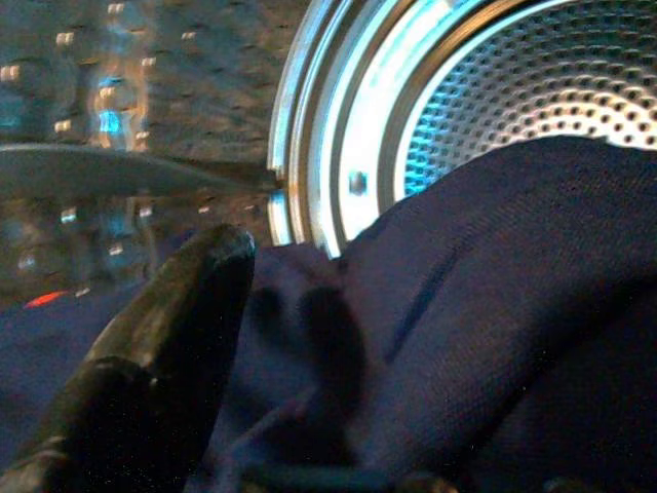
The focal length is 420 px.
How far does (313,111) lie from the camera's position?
0.468 meters

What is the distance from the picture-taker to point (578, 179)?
0.238 feet

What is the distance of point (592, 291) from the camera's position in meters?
0.067

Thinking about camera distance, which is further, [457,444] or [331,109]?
[331,109]

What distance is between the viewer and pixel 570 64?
394mm

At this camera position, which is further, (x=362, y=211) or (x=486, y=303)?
(x=362, y=211)

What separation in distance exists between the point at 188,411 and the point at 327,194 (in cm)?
44.1

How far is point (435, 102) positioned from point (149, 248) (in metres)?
0.338

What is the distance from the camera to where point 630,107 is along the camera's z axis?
1.231 ft

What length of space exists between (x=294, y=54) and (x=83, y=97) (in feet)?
0.699

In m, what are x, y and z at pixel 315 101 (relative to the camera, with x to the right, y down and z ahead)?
(-0.016, -0.158, 0.465)

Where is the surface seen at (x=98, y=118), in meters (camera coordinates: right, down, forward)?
(-0.192, -0.101, 0.340)

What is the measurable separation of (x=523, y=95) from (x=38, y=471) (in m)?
0.476

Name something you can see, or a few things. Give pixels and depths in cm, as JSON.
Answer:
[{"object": "perforated steel drum", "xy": [533, 91], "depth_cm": 41.8}]

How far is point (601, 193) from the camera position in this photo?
7.1cm

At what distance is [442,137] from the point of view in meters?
0.469

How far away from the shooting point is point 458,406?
0.068 metres
